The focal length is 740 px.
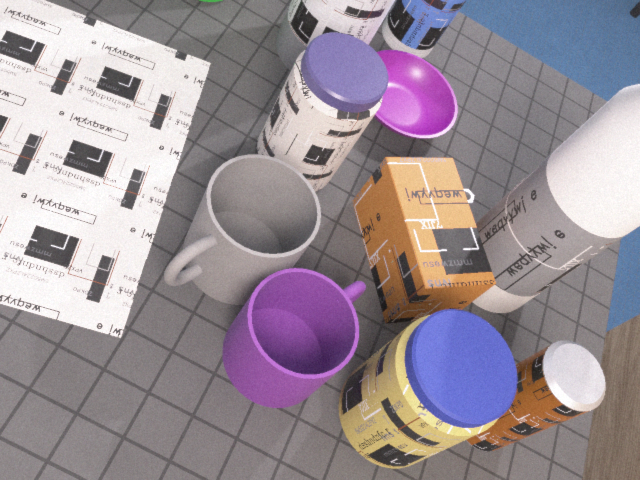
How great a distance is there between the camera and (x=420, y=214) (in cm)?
62.0

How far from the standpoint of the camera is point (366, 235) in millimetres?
675

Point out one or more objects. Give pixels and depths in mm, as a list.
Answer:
- mug (291, 336): 607 mm
- jar (428, 389): 480 mm

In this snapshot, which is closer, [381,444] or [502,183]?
[381,444]

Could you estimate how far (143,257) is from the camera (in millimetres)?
597

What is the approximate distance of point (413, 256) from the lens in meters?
0.601

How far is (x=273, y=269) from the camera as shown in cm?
55.6

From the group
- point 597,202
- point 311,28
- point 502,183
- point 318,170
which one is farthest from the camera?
point 502,183

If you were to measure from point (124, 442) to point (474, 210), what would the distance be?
16.22 inches

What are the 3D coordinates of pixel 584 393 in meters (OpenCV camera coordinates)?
(0.187, 0.109, 0.521)

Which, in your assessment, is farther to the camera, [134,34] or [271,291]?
[134,34]

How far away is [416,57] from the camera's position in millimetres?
787

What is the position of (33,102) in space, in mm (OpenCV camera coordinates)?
(-245, -117, 628)

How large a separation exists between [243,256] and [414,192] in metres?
0.173

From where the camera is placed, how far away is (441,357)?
49.5 cm

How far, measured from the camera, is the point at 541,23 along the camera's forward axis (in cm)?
203.4

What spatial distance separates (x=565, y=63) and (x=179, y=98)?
156.3 centimetres

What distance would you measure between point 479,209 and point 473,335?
0.266 m
